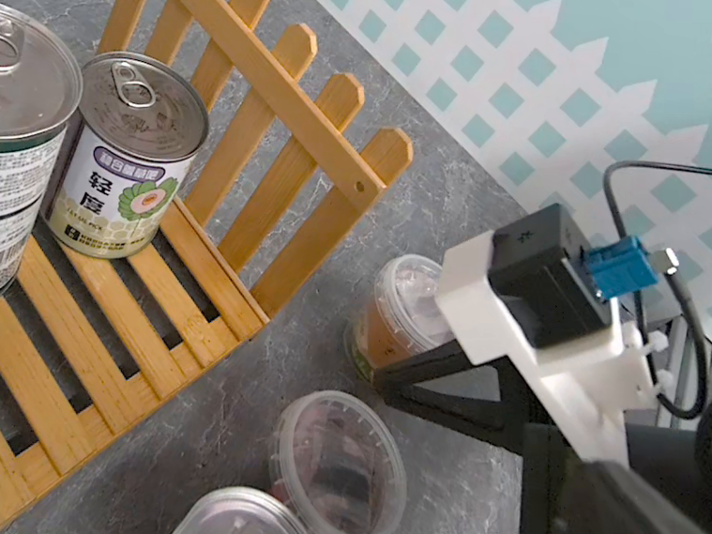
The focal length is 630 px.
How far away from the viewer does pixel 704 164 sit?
0.68 m

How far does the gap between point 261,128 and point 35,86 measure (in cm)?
14.0

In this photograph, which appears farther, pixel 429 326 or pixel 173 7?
pixel 429 326

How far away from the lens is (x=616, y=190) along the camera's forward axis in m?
0.73

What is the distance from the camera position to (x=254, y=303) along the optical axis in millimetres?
393

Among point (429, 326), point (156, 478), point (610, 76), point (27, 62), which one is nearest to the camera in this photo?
point (27, 62)

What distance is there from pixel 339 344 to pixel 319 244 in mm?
113

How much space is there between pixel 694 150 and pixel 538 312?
1.797ft

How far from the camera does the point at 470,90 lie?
2.481 feet

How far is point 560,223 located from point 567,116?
54.6 centimetres

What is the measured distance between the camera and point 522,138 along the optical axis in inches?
29.58

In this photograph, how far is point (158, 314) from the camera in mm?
365

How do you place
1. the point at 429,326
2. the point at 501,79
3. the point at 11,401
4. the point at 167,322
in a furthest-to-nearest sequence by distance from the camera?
the point at 501,79 > the point at 429,326 > the point at 167,322 > the point at 11,401

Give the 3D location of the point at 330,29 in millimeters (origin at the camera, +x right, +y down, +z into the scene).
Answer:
(-30, -257, 696)

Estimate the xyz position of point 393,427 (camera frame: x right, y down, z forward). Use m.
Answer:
(0.019, 0.092, 0.437)

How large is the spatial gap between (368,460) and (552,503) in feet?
0.40

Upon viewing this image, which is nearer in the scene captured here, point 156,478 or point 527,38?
point 156,478

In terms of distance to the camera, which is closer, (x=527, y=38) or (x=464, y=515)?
(x=464, y=515)

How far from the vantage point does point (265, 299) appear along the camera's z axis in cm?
39.3

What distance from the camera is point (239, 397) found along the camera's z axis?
37.9 cm

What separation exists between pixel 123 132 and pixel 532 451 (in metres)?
0.22

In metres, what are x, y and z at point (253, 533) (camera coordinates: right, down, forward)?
(-0.045, 0.101, 0.280)

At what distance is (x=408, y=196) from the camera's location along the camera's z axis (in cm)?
59.5
